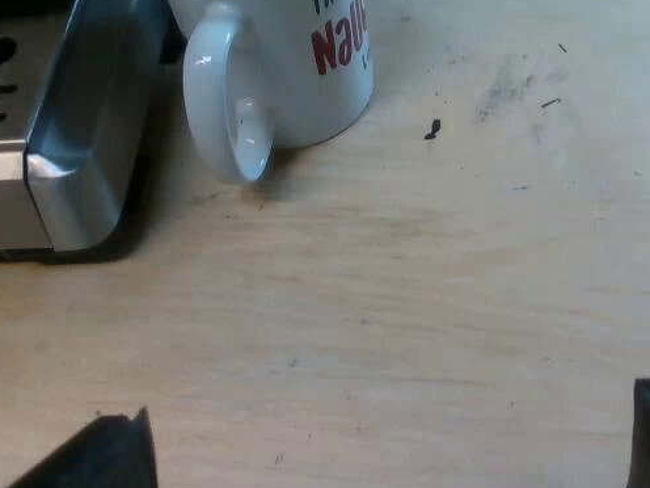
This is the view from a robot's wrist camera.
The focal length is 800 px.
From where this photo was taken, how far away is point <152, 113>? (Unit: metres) 0.407 meters
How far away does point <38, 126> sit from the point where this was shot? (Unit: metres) 0.326 meters
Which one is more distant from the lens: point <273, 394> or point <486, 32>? point <486, 32>
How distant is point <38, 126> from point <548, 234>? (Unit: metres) 0.209 meters
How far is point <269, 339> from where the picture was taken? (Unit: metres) 0.322 meters
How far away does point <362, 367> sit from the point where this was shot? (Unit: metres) 0.308 meters
